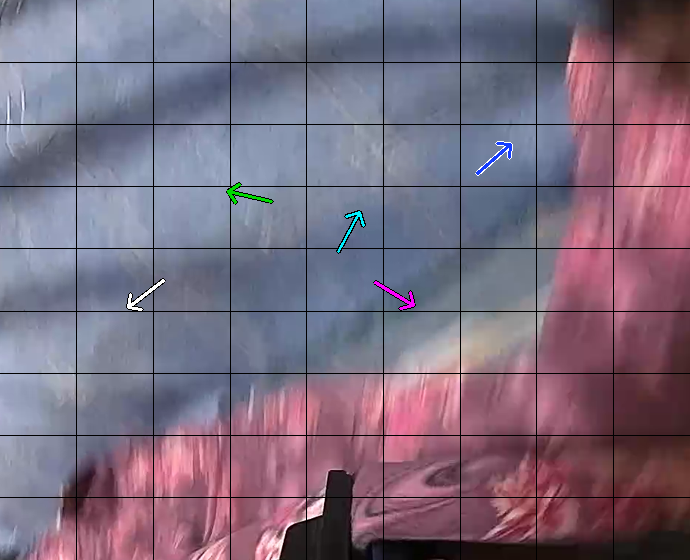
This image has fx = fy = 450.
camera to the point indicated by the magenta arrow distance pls 250 mm, roughly.
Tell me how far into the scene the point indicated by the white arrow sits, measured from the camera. Depth: 272 mm.
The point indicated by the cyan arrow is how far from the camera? 238 mm.
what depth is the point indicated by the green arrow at Around 240 mm.
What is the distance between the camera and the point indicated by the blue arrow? 219 mm, roughly.
